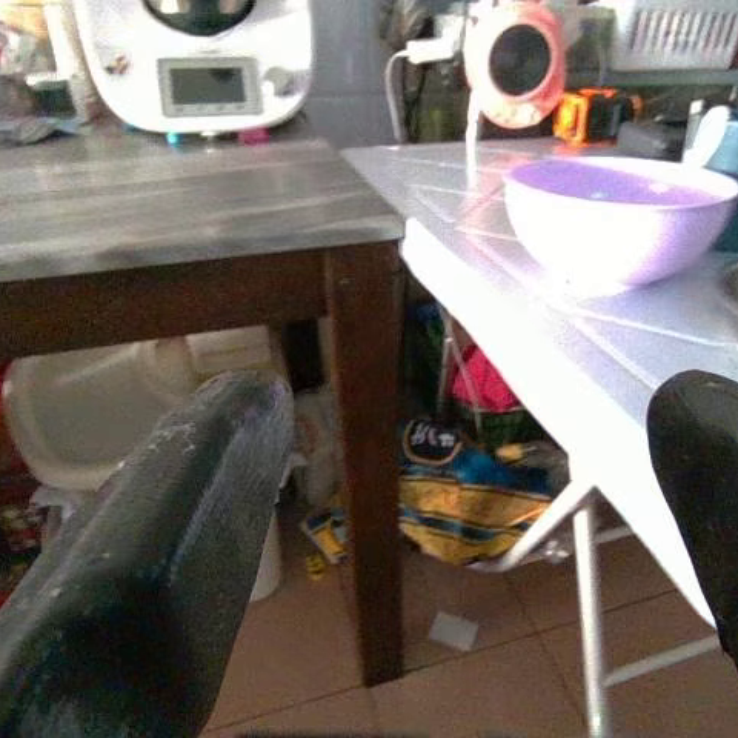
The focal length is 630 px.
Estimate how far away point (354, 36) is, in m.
1.021
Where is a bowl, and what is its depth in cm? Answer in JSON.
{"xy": [611, 223], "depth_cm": 33.4}
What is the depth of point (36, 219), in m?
0.517
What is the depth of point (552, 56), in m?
0.786
